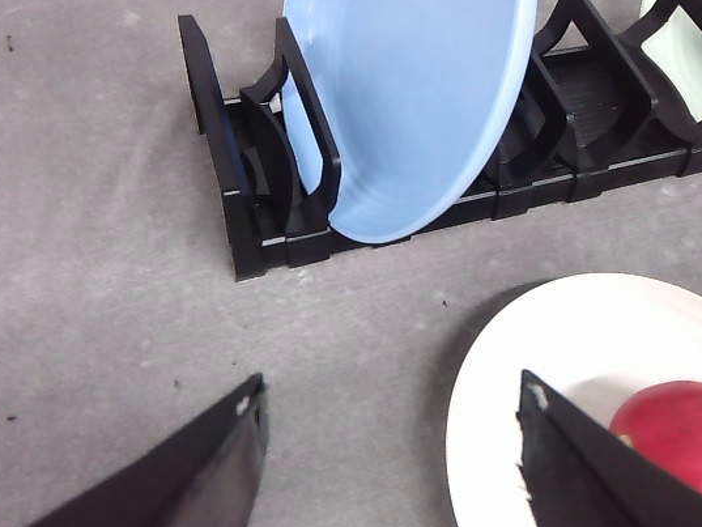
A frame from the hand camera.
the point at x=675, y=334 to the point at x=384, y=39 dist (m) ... 0.232
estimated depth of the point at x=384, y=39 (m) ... 0.320
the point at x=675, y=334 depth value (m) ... 0.328
